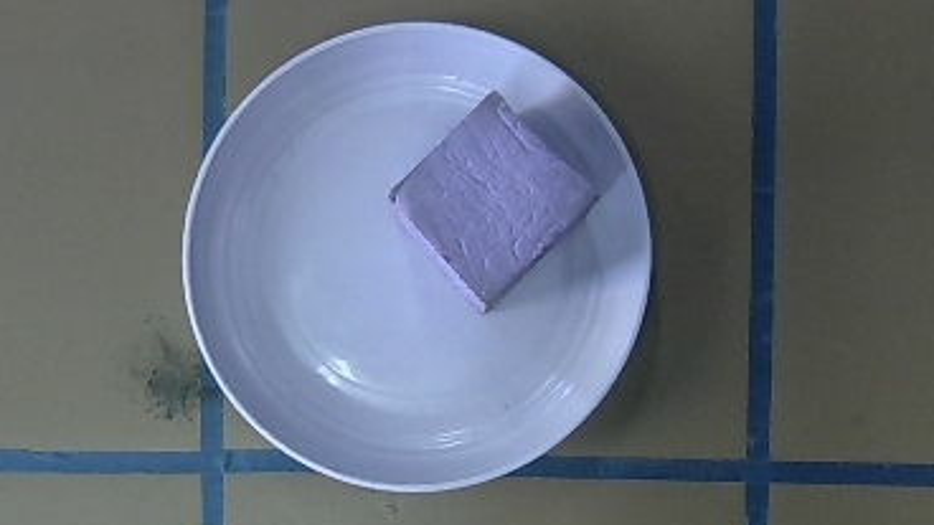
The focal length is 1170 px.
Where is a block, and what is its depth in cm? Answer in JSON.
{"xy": [493, 199], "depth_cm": 45.4}
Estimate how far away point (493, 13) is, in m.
0.516
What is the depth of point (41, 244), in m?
0.540
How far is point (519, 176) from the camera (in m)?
0.453
